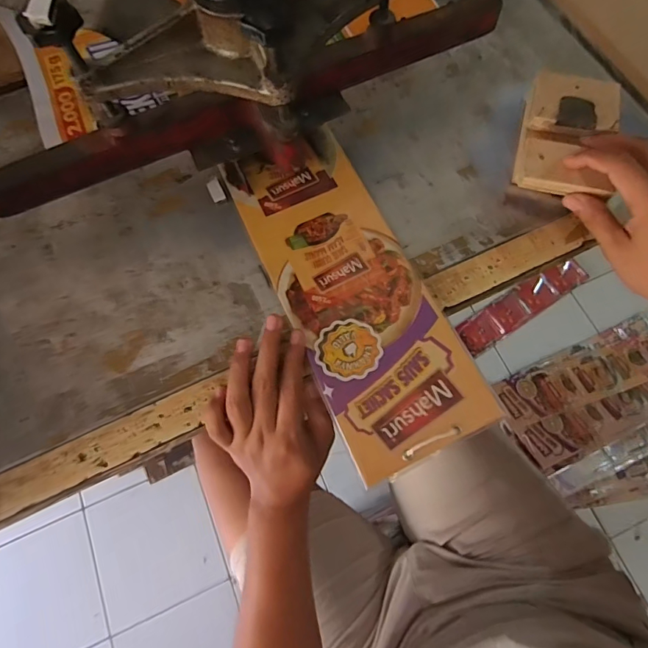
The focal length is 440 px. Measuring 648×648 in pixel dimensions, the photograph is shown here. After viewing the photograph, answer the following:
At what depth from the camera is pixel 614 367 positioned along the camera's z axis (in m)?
1.261

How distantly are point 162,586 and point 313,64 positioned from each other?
4.358 feet

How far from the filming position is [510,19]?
1.615ft

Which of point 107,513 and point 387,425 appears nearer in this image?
point 387,425

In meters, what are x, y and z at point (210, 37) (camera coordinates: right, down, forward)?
(-0.082, -0.208, 0.303)

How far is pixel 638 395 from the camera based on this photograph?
1.224m

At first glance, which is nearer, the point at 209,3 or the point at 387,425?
the point at 209,3

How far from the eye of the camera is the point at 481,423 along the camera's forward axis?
14.01 inches

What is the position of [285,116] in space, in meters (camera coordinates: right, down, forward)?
(-0.030, -0.162, 0.329)

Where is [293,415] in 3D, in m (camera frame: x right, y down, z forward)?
(-0.025, 0.073, 0.365)

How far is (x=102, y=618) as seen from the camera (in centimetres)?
114.7

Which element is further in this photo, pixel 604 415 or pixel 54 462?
pixel 604 415

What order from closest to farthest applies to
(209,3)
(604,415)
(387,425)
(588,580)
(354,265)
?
1. (209,3)
2. (387,425)
3. (354,265)
4. (588,580)
5. (604,415)

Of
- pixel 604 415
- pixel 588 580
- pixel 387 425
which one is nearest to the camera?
pixel 387 425

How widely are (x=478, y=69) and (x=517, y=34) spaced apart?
0.077 metres

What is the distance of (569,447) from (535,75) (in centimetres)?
100.9

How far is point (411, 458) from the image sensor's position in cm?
34.9

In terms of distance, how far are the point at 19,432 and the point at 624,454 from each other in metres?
1.353

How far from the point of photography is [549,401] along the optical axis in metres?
1.221

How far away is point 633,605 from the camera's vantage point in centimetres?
47.5

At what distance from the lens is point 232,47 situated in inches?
11.94

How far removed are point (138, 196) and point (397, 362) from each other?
1.004 feet

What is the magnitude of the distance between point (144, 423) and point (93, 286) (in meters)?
0.139
